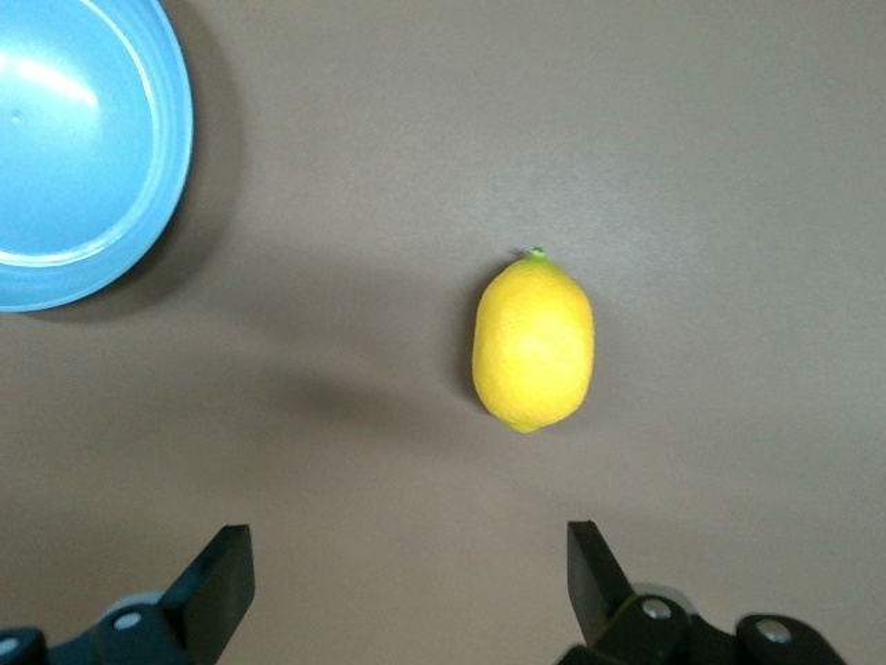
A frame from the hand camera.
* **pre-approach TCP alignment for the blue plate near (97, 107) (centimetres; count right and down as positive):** -16.8, -16.3
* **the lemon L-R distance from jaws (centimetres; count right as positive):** 5.2
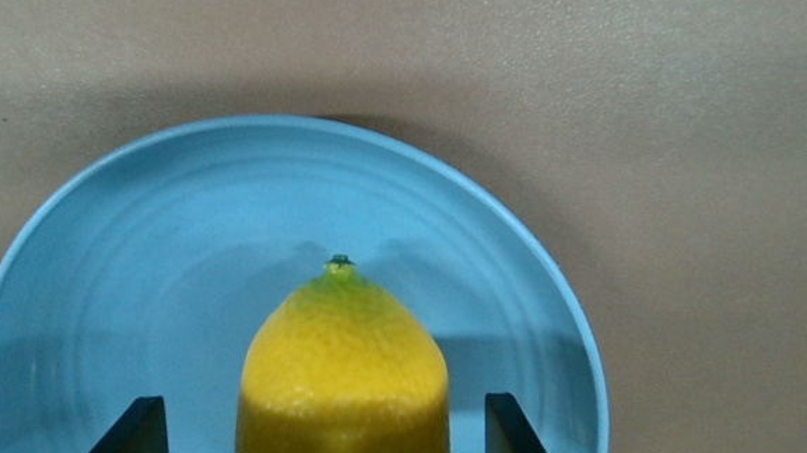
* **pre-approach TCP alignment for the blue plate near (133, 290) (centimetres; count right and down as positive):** -6.7, -2.8
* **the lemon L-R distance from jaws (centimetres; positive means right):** 0.6
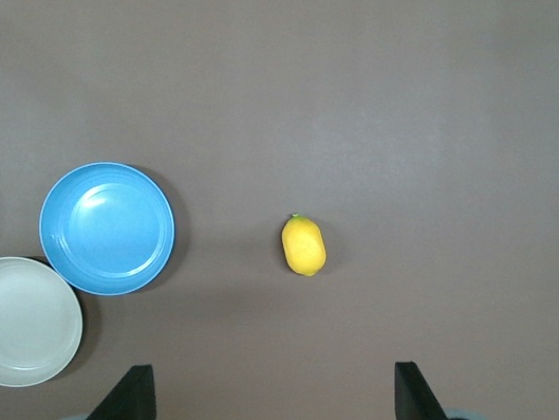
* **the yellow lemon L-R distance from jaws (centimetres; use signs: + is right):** 1.4
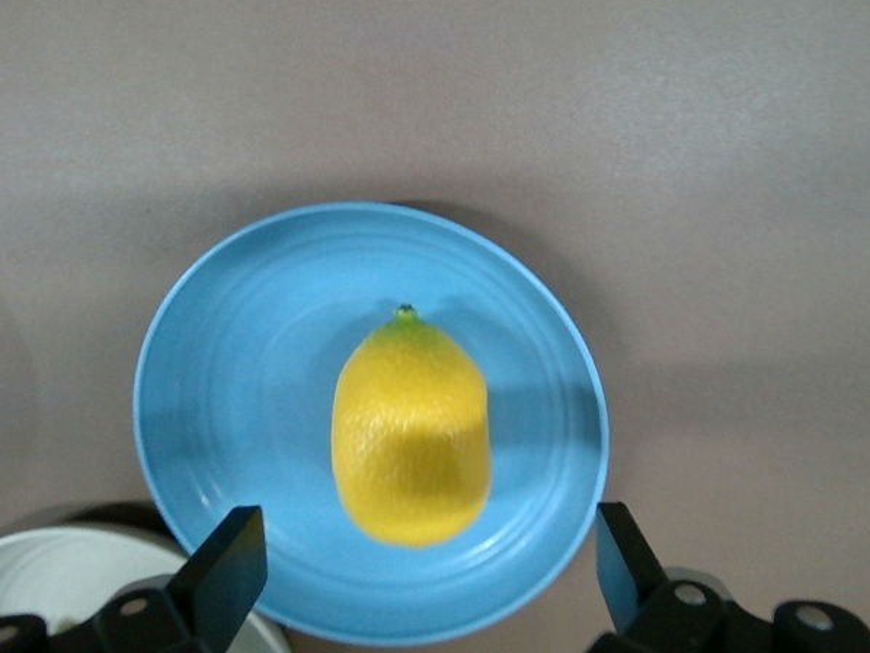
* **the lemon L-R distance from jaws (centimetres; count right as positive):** -0.8
